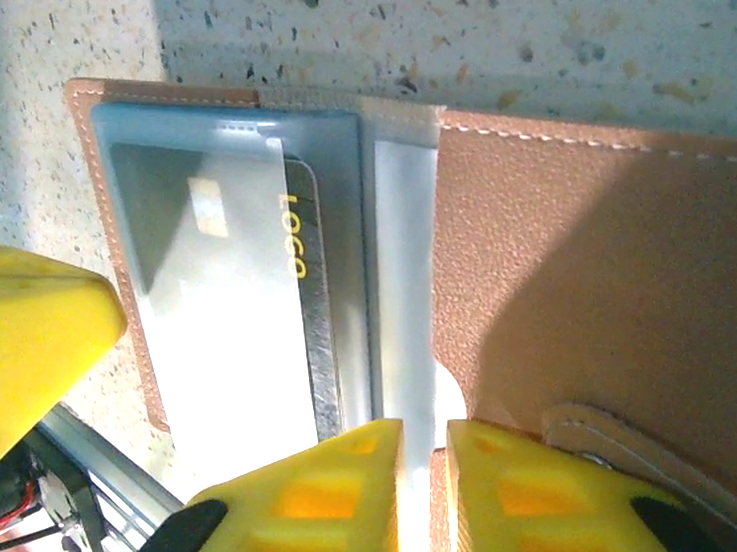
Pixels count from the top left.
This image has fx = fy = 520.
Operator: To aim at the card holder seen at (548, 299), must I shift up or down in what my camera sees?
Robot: Up
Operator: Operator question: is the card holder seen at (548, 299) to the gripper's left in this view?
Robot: No
